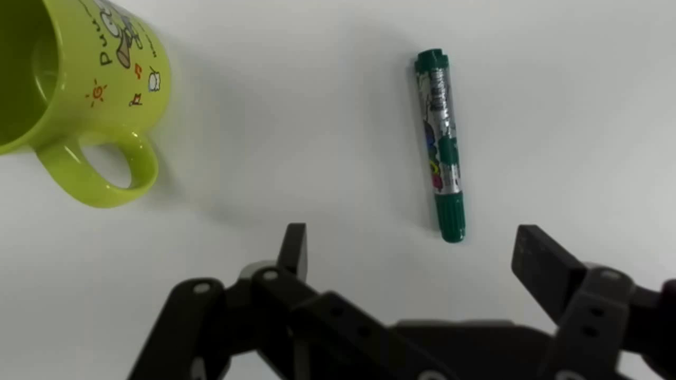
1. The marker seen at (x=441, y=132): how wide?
1.8 cm
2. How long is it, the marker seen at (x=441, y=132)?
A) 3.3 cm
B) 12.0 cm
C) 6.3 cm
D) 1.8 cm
B) 12.0 cm
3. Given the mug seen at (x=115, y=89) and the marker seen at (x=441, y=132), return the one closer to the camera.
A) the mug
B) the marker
A) the mug
